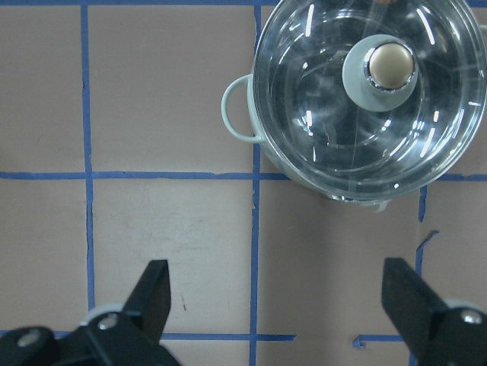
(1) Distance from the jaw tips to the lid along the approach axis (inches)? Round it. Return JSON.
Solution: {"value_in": 7}
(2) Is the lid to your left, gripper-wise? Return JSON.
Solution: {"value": false}
